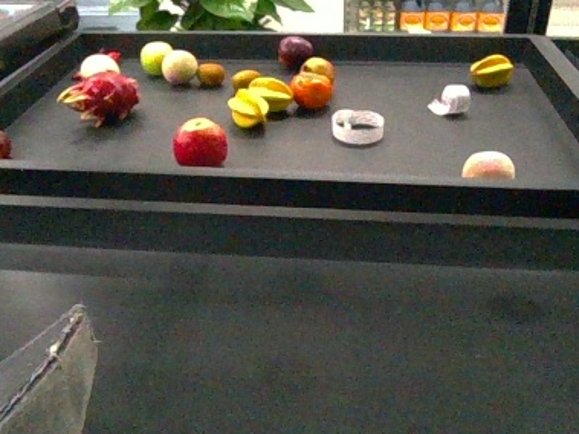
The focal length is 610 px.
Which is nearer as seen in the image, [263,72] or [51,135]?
[51,135]

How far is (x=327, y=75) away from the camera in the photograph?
130.6 cm

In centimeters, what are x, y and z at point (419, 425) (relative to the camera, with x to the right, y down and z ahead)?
(12.9, 20.7, 61.6)

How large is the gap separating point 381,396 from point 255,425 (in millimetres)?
134

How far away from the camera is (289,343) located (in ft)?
2.35

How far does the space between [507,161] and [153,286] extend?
579 mm

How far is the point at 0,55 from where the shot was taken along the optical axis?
4.124ft

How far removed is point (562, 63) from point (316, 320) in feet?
3.02

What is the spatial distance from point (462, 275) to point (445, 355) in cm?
14.3

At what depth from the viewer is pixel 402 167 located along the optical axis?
1.06 metres

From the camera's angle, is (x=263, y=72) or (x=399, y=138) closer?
(x=399, y=138)

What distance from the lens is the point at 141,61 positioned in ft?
4.81

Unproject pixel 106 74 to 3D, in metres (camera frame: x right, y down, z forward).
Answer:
(-0.381, -0.297, 1.243)

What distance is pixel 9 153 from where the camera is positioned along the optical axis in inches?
43.95

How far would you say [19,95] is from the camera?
1.25 m

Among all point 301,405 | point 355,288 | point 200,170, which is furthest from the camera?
point 200,170

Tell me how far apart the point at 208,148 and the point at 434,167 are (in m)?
0.39

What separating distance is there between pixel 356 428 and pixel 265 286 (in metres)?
0.24

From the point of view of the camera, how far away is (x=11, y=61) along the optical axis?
129.6cm

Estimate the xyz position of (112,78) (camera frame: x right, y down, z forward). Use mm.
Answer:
(-364, -284, 1229)

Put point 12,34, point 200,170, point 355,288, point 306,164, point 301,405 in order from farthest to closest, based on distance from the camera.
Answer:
point 12,34 > point 306,164 > point 200,170 > point 355,288 > point 301,405

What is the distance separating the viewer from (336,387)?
661 millimetres

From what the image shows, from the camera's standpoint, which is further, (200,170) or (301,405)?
(200,170)
